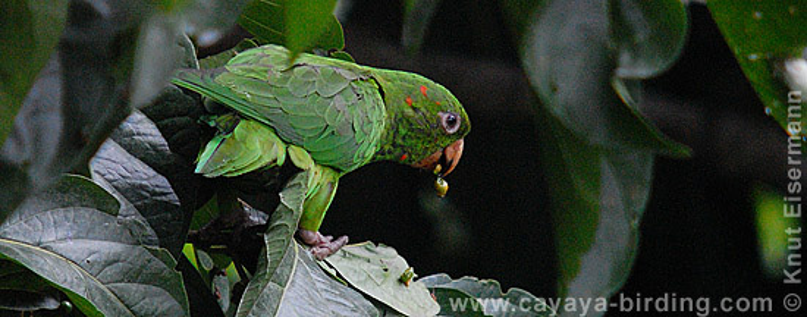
Along the viewing direction, how far away is the green parakeet seen at <325, 122>?

Estimated at 0.725m.

